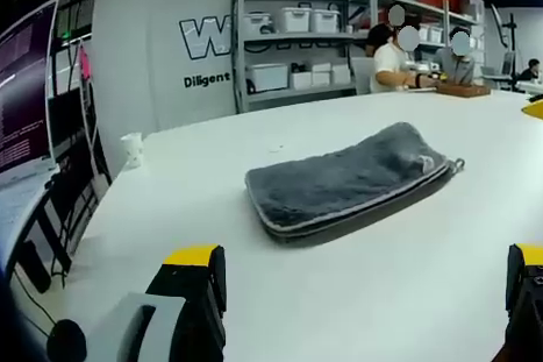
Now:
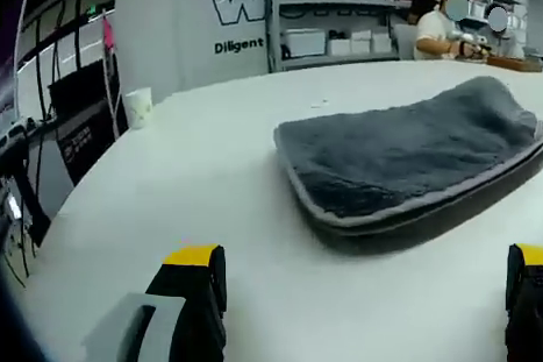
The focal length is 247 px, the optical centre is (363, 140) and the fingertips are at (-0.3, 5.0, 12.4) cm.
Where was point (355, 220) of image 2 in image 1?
[288, 227]
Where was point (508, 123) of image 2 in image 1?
[403, 163]
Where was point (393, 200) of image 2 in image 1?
[308, 217]
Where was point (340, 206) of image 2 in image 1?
[282, 221]
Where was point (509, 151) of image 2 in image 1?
[399, 184]
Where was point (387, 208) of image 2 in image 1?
[305, 221]
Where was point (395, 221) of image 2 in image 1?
[310, 228]
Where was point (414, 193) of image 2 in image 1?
[322, 213]
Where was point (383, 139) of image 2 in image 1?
[315, 178]
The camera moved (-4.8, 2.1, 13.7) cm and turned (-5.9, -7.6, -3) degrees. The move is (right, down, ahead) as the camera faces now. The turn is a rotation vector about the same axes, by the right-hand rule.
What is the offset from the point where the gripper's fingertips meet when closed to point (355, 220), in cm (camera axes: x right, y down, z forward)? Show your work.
Match in image 1: (288, 227)
Lens distortion: too large to triangulate
Depth by eye: about 13.9 cm
Right of the camera: about -0.5 cm
Down from the camera: about 4.7 cm
Offset = (right, down, depth) - fingertips = (-0.5, 4.7, 13.9) - (-0.3, 5.0, 12.4) = (-0.2, -0.3, 1.5) cm
If I closed now, would that point be between the fingertips? maybe
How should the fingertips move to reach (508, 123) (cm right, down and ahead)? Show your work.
Match in image 1: (403, 163)
Lens distortion: too large to triangulate
Depth by eye: about 23.3 cm
Right of the camera: about 15.8 cm
Down from the camera: about -1.8 cm
Offset = (right, down, depth) - fingertips = (15.8, -1.8, 23.3) - (-0.3, 5.0, 12.4) = (16.1, -6.8, 10.9) cm
If I closed now, would that point be between the fingertips? no
